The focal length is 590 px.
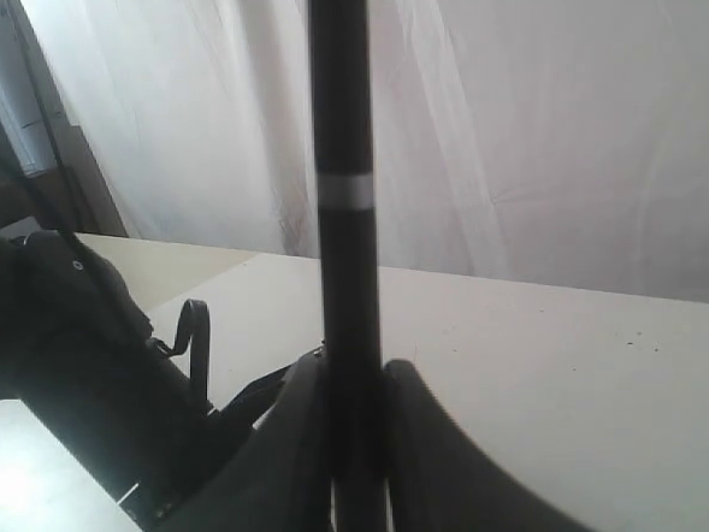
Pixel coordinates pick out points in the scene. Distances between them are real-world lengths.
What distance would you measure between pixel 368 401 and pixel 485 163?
2.228 feet

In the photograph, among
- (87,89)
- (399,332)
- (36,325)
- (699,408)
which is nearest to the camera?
(36,325)

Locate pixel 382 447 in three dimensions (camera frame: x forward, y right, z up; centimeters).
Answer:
(10.1, 0.5, -3.0)

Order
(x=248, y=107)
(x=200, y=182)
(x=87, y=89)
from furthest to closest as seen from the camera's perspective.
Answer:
(x=87, y=89) → (x=200, y=182) → (x=248, y=107)

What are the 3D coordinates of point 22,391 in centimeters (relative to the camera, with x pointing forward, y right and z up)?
(26.1, -14.6, -5.5)

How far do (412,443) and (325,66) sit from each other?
2.20 inches

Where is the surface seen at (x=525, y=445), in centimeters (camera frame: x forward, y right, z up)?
(40.3, 11.4, -12.0)

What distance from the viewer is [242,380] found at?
61.2 centimetres

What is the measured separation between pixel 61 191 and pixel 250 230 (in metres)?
1.587

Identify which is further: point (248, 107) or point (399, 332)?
point (248, 107)

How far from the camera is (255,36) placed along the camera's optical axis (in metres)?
0.993

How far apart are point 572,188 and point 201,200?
0.996m

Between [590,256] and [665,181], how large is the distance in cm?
12.7

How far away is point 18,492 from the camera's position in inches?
21.00

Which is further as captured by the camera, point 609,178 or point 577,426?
point 609,178

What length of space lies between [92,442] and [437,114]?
2.028ft

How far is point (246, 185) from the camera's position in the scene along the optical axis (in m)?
1.237

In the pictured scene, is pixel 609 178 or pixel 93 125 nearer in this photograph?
pixel 609 178

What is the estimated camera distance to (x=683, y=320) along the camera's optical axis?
1.603ft

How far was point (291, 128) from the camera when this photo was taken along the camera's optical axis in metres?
1.025

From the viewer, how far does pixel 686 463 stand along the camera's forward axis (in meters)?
0.353

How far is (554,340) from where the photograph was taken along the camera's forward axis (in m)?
0.514

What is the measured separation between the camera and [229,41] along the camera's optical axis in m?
1.061
